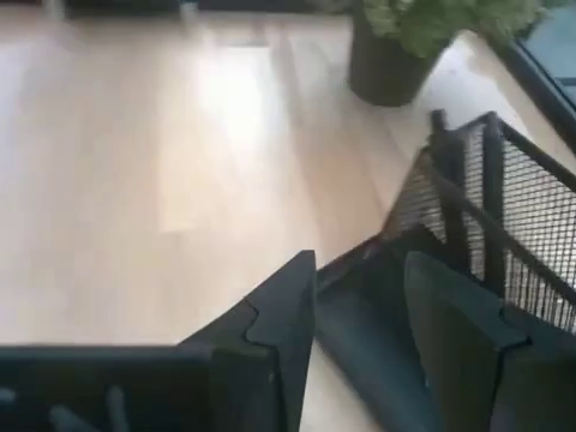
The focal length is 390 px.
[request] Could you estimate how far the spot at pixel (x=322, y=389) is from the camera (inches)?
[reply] It's roughly 7.7in from the lens.
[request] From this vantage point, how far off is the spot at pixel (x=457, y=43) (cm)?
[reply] Somewhere near 39.7cm.
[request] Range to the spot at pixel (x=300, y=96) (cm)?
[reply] Approximately 32.1cm.
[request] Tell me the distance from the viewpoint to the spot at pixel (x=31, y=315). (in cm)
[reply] About 20.5cm from the camera.
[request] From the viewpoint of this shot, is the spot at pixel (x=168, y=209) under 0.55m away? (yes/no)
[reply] Yes.
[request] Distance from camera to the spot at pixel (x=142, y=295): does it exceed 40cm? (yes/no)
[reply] No.
